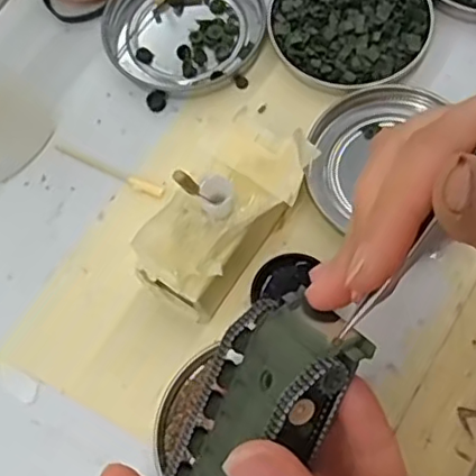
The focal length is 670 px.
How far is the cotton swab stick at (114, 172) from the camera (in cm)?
31.4
